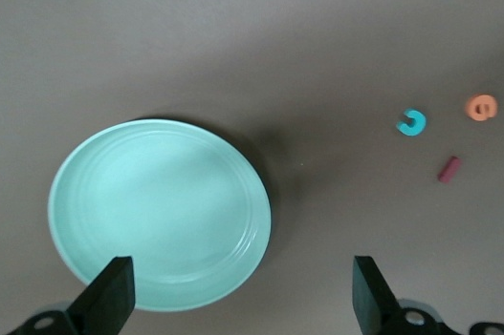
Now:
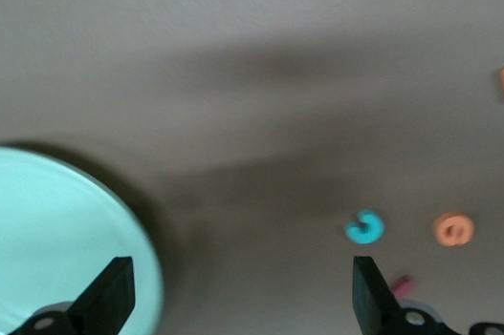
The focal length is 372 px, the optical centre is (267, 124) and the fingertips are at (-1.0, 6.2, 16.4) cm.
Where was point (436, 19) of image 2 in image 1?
out of view
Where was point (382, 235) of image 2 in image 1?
[426, 125]
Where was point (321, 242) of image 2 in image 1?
[381, 143]
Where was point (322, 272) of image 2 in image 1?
[387, 168]
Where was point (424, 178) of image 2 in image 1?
[447, 72]
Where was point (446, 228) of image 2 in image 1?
[475, 108]
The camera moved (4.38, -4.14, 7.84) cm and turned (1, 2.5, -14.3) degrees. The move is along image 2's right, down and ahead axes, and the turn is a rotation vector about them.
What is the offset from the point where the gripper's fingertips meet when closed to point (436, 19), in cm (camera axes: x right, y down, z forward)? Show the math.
In image 1: out of view, so can't triangulate
Depth by eye ≈ 23.7 cm
Right of the camera = (x − centre x) × depth / focal length = (436 − 267) × 23.7 / 372 = 10.8 cm
Down from the camera = (y − centre y) × depth / focal length = (19 − 124) × 23.7 / 372 = -6.7 cm
Offset = (right, down, depth) − fingertips = (10.8, -6.7, 23.7) − (-1.0, 6.2, 16.4) = (11.8, -12.9, 7.3) cm
Would the fingertips close on that exact spot? no
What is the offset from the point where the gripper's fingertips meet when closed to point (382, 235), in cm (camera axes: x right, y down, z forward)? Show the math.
In image 1: (426, 125)
Lens distortion: small
Without the rotation = (426, 125) rotated by (-1, -2.5, 14.3) degrees = (402, 168)
Shift in y = 168 − 235 = -67 px
Pixels from centre = 168 − 124 = 44 px
Depth = (focal length × move down − pixels from centre × move ahead) / shift = (372 × (-4.14) − 44 × 7.84) / (-67) = (-1540.08 − 344.96) / (-67) = -1885.04 / (-67) = 28.1 cm
Right of the camera = (x − centre x) × depth / focal length = (382 − 267) × 28.1 / 372 = 8.7 cm
Down from the camera = (y − centre y) × depth / focal length = (235 − 124) × 28.1 / 372 = 8.4 cm
Offset = (right, down, depth) − fingertips = (8.7, 8.4, 28.1) − (-1.0, 6.2, 16.4) = (9.7, 2.2, 11.7) cm
Would the fingertips close on that exact spot? no
